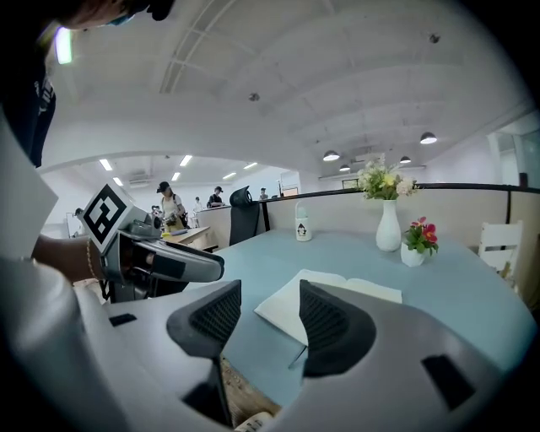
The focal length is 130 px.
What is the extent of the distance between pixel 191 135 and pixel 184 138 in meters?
0.15

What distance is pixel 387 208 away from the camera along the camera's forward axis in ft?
1.25

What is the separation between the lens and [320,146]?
14.446 ft

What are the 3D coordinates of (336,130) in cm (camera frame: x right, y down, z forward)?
(228.3, -301.9, 353.2)

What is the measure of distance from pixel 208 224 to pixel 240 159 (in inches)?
72.21

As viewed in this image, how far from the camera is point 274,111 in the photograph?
2.85m

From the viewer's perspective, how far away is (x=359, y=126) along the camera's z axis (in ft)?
10.49

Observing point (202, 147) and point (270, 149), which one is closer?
point (202, 147)

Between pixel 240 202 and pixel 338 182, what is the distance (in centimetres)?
619.0

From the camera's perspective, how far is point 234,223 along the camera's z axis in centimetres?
121.1

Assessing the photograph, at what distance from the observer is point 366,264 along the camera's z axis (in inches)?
13.82

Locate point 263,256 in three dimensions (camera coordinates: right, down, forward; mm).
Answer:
(-24, 169, 552)

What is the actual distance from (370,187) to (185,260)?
0.56m

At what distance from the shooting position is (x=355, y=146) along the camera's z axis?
429.9 centimetres

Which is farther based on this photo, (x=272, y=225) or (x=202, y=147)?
(x=202, y=147)

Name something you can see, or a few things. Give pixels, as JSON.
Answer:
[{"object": "low beige partition", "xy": [456, 219]}]

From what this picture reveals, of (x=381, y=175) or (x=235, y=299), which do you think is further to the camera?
(x=381, y=175)

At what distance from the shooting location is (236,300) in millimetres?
94
